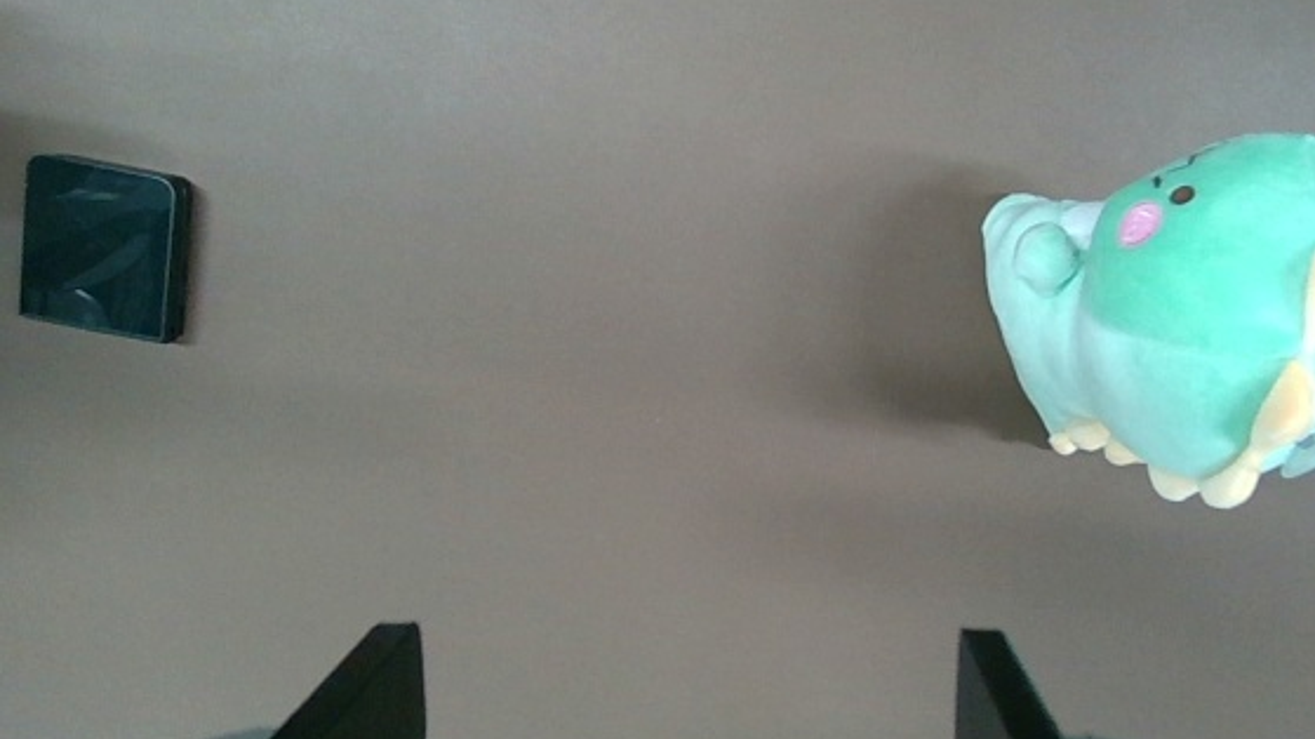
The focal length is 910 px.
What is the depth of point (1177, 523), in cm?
49.2
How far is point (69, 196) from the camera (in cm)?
44.0
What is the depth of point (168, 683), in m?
0.50
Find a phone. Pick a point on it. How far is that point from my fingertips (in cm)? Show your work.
Where the fingertips would meet: pixel (698, 650), depth ≈ 16.4 cm
Phone: pixel (104, 245), depth ≈ 44.4 cm
Ahead = object depth - fingertip depth = 44.4 - 16.4 = 28.0 cm
Right of the fingertips ≈ -31.1 cm
Down from the fingertips ≈ -9.6 cm
Straight-line distance = √(ahead² + right² + down²) = √(28.0² + (-31.1)² + (-9.6)²) = 42.9 cm
